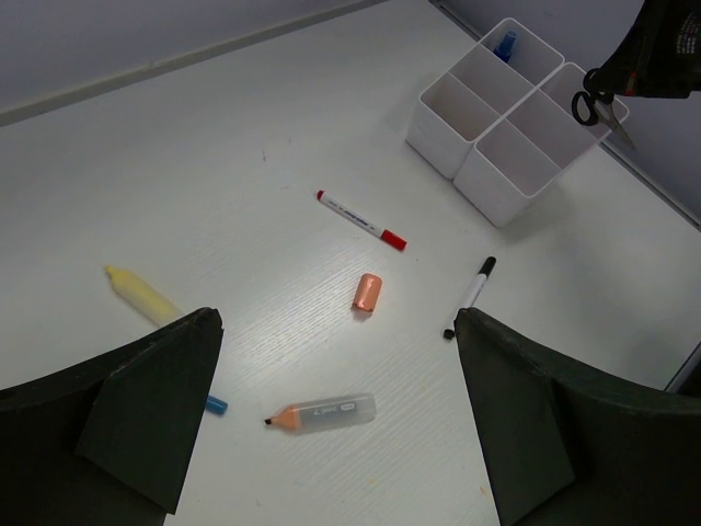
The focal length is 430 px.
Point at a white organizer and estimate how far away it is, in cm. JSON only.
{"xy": [495, 126], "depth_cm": 50.2}
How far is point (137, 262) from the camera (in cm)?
44.0
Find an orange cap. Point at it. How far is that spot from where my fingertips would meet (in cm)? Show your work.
Where the fingertips would meet: at (336, 315), depth ≈ 14.9 cm
Orange cap: at (370, 284), depth ≈ 46.0 cm
Forward = object depth - fingertip depth = 46.0 - 14.9 = 31.1 cm
Right of the fingertips ≈ 2.4 cm
Down from the fingertips ≈ 0.0 cm
Distance = √(forward² + right² + down²) = √(31.1² + 2.4² + 0.0²) = 31.2 cm
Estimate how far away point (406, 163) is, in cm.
57.0
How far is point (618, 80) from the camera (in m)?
0.418
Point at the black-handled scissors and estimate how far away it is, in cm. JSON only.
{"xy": [589, 98], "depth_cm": 46.7}
